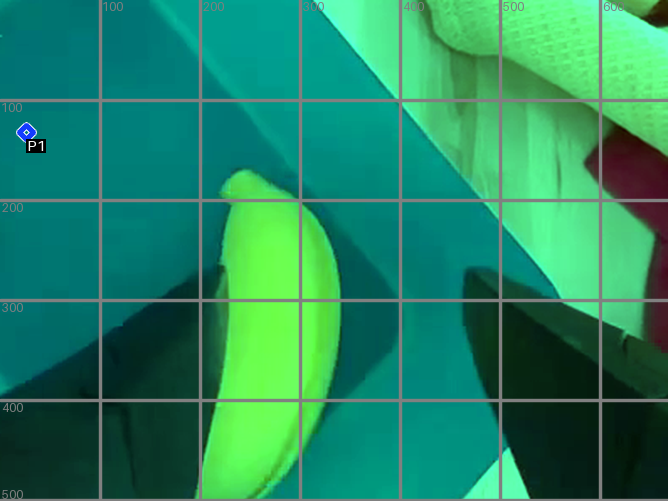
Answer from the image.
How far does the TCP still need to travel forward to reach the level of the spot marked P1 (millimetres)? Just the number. 67
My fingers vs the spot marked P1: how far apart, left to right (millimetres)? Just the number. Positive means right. -96
